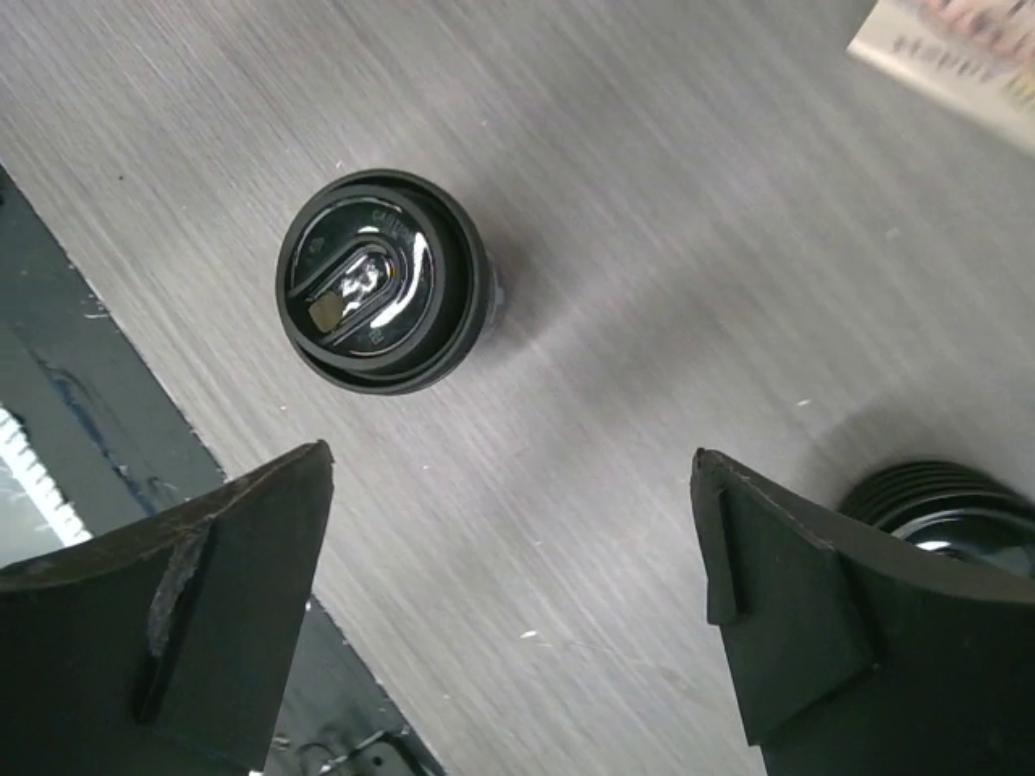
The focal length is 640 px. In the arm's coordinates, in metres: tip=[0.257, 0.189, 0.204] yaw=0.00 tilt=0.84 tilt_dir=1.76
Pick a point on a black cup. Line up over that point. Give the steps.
Black cup: pixel (390, 291)
Going straight down, the gripper lands at: (588, 402)
Offset right in the picture: about -0.063 m
Offset up in the picture: about 0.048 m
Picture right, in the arm's axes = (cos(yaw), sin(yaw)) = (cos(0.00), sin(0.00)) = (1.000, 0.000)
Picture up, in the arm's axes = (-sin(yaw), cos(yaw)) = (0.000, 1.000)
Move = offset right * picture right + offset up * picture up = -0.063 * (1.000, 0.000) + 0.048 * (0.000, 1.000) = (-0.063, 0.048) m
Goal = tip + move = (0.257, 0.189) + (-0.063, 0.048) = (0.194, 0.237) m
Distance to move = sqrt((-0.063)^2 + 0.048^2) = 0.079 m
Already lined up (within 0.02 m)? 0.079 >= 0.02, so no
